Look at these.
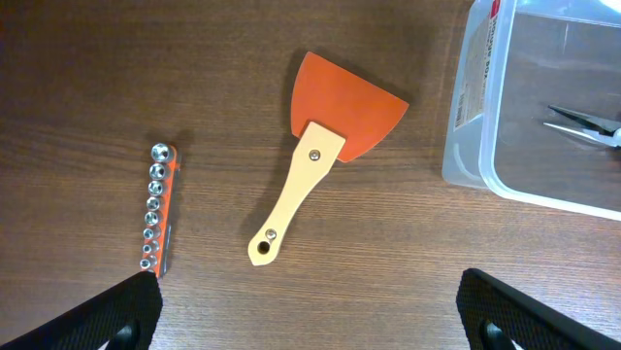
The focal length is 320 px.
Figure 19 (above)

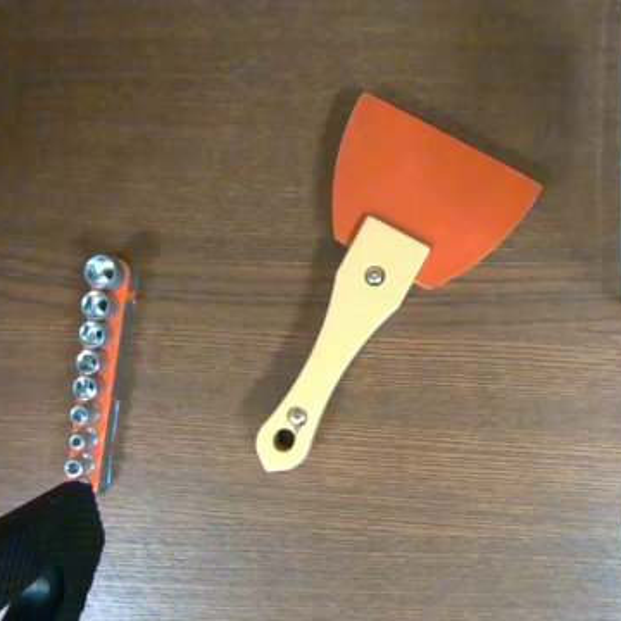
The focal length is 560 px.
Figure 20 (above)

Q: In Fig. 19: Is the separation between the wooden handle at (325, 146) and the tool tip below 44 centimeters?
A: yes
